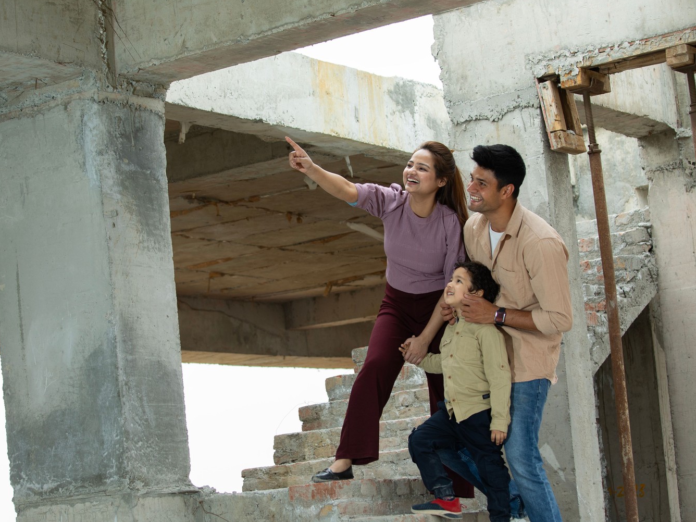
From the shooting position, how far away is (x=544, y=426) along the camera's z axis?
23.3 feet

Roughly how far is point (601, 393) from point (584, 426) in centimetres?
401

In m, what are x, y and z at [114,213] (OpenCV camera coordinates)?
(-1.26, -0.26, 6.00)

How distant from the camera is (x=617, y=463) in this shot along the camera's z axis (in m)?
10.6

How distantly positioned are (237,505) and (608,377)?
5870mm

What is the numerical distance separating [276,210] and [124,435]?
705 cm

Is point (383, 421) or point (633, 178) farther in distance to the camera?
point (633, 178)

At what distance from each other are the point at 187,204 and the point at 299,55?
111 inches

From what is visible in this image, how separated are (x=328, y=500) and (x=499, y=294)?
4.54 feet

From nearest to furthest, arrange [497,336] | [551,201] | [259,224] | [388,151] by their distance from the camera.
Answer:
1. [497,336]
2. [551,201]
3. [388,151]
4. [259,224]

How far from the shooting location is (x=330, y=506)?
5632 mm

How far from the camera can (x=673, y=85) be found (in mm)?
9499

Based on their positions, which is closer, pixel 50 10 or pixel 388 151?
pixel 50 10

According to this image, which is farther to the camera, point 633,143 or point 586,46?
point 633,143

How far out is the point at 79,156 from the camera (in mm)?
6027

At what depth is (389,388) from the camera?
5813 mm

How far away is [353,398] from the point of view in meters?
5.75

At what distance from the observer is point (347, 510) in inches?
222

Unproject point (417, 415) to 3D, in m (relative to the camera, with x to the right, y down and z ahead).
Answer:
(0.50, 1.11, 7.98)

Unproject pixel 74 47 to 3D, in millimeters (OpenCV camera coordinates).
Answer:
(-1483, -1158, 6029)

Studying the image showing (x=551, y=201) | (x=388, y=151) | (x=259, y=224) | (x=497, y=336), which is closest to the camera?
(x=497, y=336)

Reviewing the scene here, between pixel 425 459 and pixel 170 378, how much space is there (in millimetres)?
1508

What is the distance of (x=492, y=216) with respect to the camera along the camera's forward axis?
5473 mm
